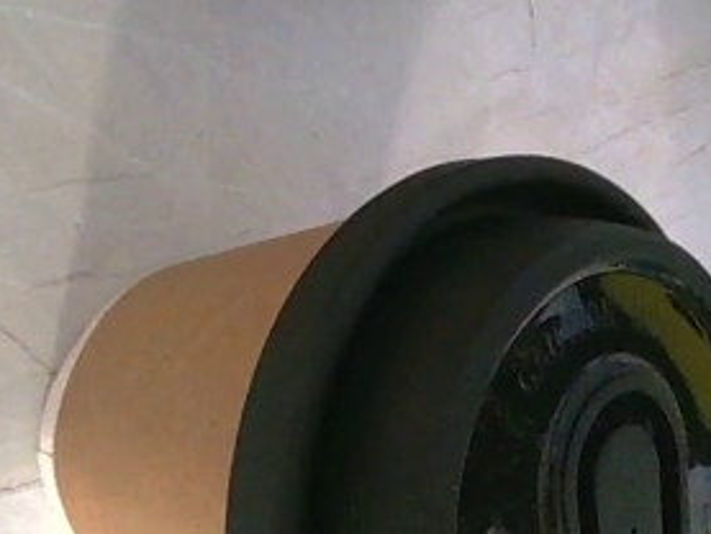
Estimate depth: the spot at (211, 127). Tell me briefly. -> Around 21cm.
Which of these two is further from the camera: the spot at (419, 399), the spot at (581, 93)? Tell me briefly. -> The spot at (581, 93), I'd say.
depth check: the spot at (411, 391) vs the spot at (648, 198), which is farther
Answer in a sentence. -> The spot at (648, 198) is the farther one.
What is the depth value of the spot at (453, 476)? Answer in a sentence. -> The depth is 10cm.
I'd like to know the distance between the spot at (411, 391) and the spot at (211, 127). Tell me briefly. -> 11cm
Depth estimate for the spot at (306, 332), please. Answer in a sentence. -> It's 11cm away.
